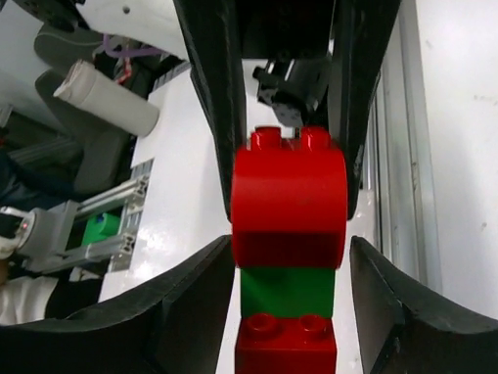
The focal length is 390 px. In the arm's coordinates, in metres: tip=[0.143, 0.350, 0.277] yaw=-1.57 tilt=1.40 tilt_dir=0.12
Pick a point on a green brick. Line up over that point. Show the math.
Green brick: pixel (290, 293)
Spot straight below the gripper: (470, 330)
Error right in the image ≈ 0.009 m (as if seen from straight overhead; perspective puts the point's pixel left of the landing spot)
Error up in the image ≈ -0.023 m (as if seen from straight overhead; perspective puts the point's pixel above the landing spot)
Image right, in the arm's axes = (cos(yaw), sin(yaw)) = (cos(-1.57), sin(-1.57)) = (0.001, -1.000)
Image up, in the arm's axes = (-sin(yaw), cos(yaw)) = (1.000, 0.001)
Move = error right * image right + error up * image up = 0.009 * (0.001, -1.000) + (-0.023) * (1.000, 0.001) = (-0.023, -0.009) m
New position = tip + move = (0.143, 0.350) + (-0.023, -0.009) = (0.120, 0.341) m
Distance to move = sqrt((-0.023)^2 + (-0.009)^2) = 0.025 m
Lined up to begin with (within 0.02 m)? 0.025 >= 0.02, so no
